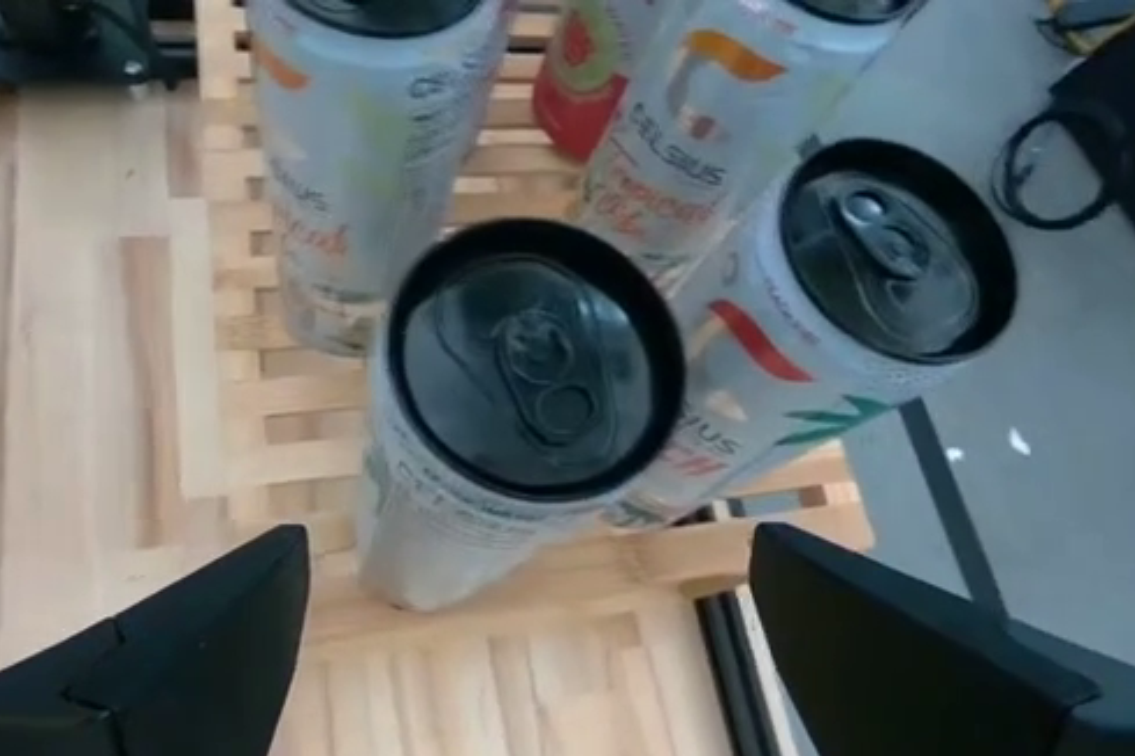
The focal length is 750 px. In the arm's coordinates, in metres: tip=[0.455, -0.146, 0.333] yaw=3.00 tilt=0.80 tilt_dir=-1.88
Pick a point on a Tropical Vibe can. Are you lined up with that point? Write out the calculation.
Tropical Vibe can: pixel (377, 68)
Where the gripper would land, going straight down: (380, 704)
Offset right in the image ≈ -0.028 m
Offset up in the image ≈ 0.104 m
Image right, in the arm's axes = (cos(yaw), sin(yaw)) = (cos(3.00), sin(3.00)) = (-0.990, 0.141)
Image up, in the arm's axes = (-sin(yaw), cos(yaw)) = (-0.141, -0.990)
Move = offset right × image right + offset up × image up = -0.028 × (-0.990, 0.141) + 0.104 × (-0.141, -0.990) = (0.013, -0.107) m
Target = tip + move = (0.455, -0.146) + (0.013, -0.107) = (0.468, -0.253) m
Length of the move = √(0.013² + (-0.107)²) = 0.108 m
Lined up (within 0.02 m)? 0.108 ≥ 0.02, so no
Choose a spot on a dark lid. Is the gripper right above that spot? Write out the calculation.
Dark lid: pixel (532, 344)
Where the gripper would land, going straight down: (380, 704)
Offset right in the image ≈ 0.002 m
Offset up in the image ≈ 0.038 m
Image right, in the arm's axes = (cos(yaw), sin(yaw)) = (cos(3.00), sin(3.00)) = (-0.990, 0.141)
Image up, in the arm's axes = (-sin(yaw), cos(yaw)) = (-0.141, -0.990)
Move = offset right × image right + offset up × image up = 0.002 × (-0.990, 0.141) + 0.038 × (-0.141, -0.990) = (-0.007, -0.037) m
Target = tip + move = (0.455, -0.146) + (-0.007, -0.037) = (0.448, -0.183) m
Length of the move = √((-0.007)² + (-0.037)²) = 0.038 m
Lined up (within 0.02 m)? 0.038 ≥ 0.02, so no
